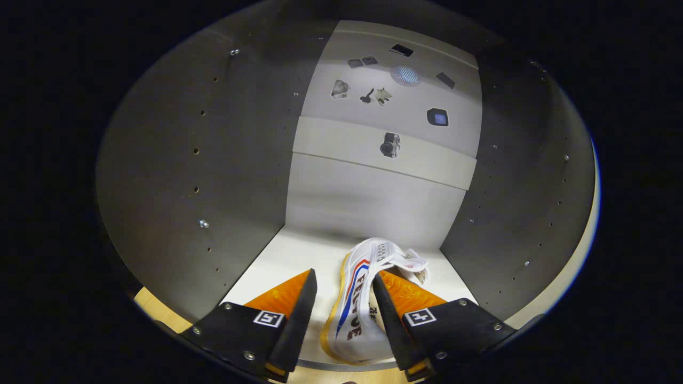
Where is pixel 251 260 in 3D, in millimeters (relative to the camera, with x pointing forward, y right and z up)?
(199, -130, -96)

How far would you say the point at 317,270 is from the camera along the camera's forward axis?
22.1 centimetres

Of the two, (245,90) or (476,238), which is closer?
(245,90)

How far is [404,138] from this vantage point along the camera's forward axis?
0.860ft

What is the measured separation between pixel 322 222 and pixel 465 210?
0.890 feet

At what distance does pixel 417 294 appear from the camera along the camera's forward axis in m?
0.10

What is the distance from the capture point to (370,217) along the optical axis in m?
0.31

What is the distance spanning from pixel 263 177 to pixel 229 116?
110 mm

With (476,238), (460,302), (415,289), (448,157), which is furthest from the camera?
(448,157)

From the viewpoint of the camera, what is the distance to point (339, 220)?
1.032 ft

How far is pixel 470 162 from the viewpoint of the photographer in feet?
0.86

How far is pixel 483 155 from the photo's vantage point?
238 millimetres

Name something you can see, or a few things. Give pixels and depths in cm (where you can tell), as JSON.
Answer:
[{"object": "white sneaker", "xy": [355, 310]}, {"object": "white shelf floor", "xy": [277, 262], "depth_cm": 21.9}, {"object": "open shoe cabinet", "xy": [187, 175]}, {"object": "pale back panel", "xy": [373, 198], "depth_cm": 29.7}, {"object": "tongue", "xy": [411, 263]}]

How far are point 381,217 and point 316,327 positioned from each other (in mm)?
231

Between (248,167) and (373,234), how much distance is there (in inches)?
9.81

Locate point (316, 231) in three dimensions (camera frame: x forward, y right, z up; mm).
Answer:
(325, -58, -70)

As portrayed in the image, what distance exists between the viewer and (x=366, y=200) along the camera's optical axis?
0.30 m

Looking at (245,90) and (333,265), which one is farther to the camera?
(333,265)
